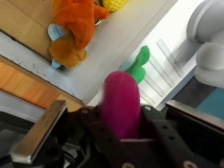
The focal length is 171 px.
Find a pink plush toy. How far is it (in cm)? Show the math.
Position in the image: (121, 100)
Endpoints: (100, 105), (140, 105)
Apparent size = 140 - 100 = 40 px
Real size ≈ 3.0 cm
Distance from the camera = focal length × real size / apparent size = 171 × 3.0 / 40 = 12.8 cm
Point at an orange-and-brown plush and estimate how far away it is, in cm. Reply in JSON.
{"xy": [80, 21], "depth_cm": 17.5}
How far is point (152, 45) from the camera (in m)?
0.185
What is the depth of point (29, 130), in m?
0.140
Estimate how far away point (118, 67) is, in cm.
18.4
